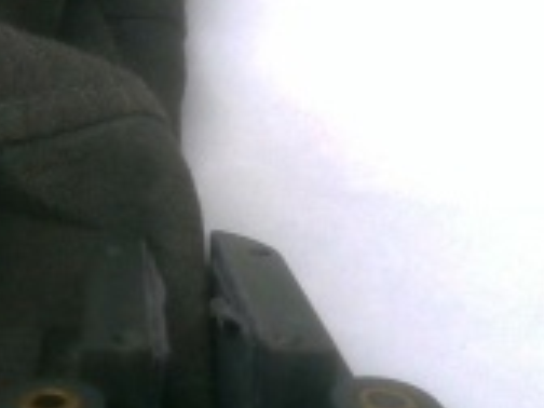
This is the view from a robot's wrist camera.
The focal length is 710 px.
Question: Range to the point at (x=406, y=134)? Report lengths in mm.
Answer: I'd say 173 millimetres.

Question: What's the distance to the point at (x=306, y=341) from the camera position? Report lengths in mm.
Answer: Maybe 78 millimetres.

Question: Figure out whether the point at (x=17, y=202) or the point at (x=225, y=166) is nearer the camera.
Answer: I'd say the point at (x=17, y=202).

